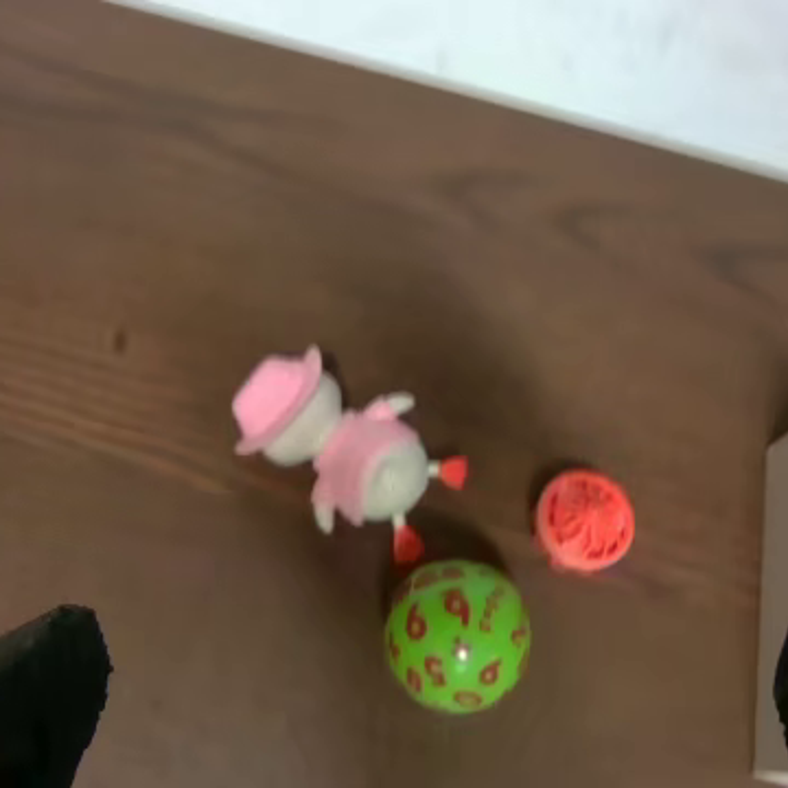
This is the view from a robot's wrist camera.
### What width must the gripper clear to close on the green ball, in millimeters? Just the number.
62

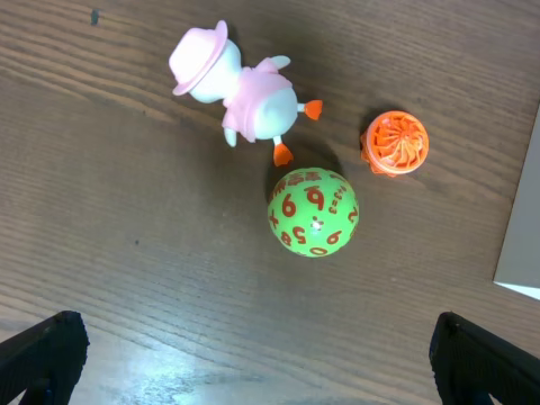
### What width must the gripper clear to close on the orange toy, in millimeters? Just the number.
54

